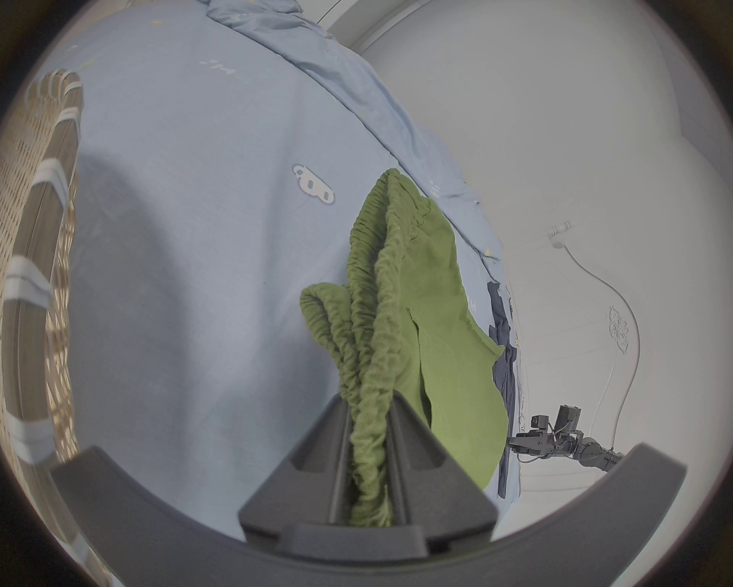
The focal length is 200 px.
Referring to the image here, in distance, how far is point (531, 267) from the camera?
0.968 m

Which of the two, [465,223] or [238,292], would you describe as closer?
[238,292]

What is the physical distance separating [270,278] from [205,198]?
72 mm

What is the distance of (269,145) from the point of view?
0.481 ft

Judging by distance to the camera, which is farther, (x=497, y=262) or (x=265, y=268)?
(x=497, y=262)

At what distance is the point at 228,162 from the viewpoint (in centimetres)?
11.5

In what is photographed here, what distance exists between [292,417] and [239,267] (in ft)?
0.320

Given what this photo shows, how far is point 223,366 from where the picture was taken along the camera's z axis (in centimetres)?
8.7

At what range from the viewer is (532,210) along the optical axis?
1.089m

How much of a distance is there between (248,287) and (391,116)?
48.5 cm

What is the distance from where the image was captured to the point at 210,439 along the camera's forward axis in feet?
0.226

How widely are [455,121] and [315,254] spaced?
1495 mm

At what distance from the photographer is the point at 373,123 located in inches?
13.05

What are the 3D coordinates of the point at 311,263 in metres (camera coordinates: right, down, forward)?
(-0.042, -0.023, 0.149)

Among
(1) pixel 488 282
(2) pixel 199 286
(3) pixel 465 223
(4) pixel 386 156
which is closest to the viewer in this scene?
(2) pixel 199 286

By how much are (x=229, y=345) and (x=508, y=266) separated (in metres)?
1.417

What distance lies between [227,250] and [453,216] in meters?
0.541

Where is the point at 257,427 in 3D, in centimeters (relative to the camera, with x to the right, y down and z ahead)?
(-6.1, 7.5, 8.9)

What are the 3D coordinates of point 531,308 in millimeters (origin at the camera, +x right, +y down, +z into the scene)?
(901, 84, 882)

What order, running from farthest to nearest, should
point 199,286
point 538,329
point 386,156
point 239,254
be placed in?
point 538,329
point 386,156
point 239,254
point 199,286

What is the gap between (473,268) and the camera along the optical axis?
1.788 ft

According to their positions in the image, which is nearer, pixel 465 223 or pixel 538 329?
pixel 465 223

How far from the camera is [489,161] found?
112.5cm
